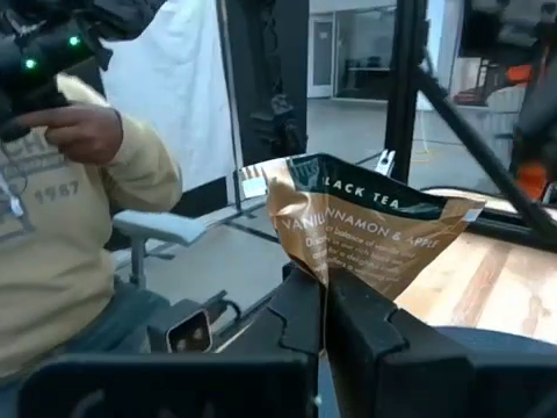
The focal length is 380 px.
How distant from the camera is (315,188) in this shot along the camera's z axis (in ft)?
0.30

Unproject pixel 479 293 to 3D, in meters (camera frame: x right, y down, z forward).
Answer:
(0.229, 0.096, 0.420)

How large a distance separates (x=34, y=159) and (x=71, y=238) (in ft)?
0.45

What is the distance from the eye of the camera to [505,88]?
2.22 metres

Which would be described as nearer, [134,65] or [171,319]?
[171,319]

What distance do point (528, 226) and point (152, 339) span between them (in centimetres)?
50.3

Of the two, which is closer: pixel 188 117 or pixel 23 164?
pixel 23 164

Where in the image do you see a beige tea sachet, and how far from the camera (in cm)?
(375, 232), 10.0 cm

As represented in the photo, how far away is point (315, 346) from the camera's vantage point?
61 millimetres

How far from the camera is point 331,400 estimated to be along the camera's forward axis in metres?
0.29

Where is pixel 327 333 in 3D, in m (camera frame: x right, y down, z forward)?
(0.012, 0.029, 0.088)

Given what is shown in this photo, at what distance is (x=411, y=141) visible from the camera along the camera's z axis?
22.89 inches

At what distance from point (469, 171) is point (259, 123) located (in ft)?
9.17

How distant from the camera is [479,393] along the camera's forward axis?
0.03 m

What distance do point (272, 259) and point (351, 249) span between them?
6.909 feet

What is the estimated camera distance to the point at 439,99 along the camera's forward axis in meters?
0.53

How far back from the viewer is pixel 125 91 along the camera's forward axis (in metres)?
2.03

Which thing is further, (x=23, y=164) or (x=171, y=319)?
(x=23, y=164)
